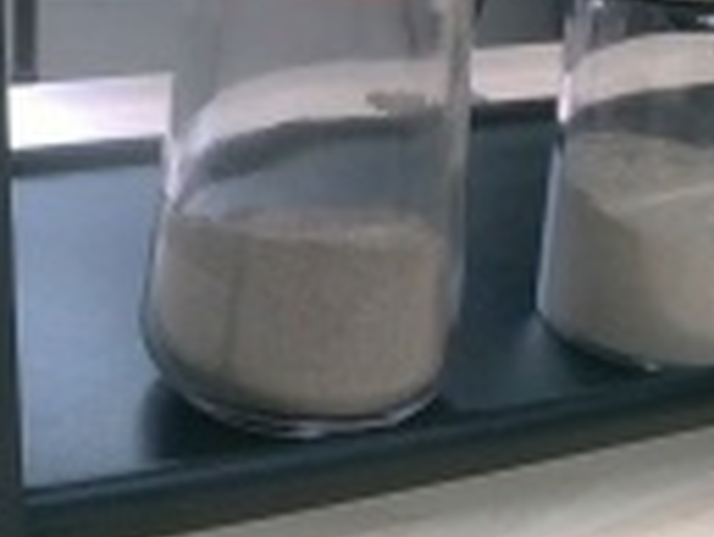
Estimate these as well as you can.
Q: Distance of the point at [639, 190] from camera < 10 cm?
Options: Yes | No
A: No
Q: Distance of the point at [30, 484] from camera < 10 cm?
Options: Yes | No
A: No
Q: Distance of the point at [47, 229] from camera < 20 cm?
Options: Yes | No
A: No
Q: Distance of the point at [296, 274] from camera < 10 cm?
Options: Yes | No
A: No
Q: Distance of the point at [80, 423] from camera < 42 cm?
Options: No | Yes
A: Yes
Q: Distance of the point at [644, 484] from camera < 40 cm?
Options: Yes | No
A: Yes
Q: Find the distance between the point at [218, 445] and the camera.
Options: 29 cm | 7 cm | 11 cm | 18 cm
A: 29 cm
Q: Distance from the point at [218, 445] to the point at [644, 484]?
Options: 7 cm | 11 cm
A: 11 cm
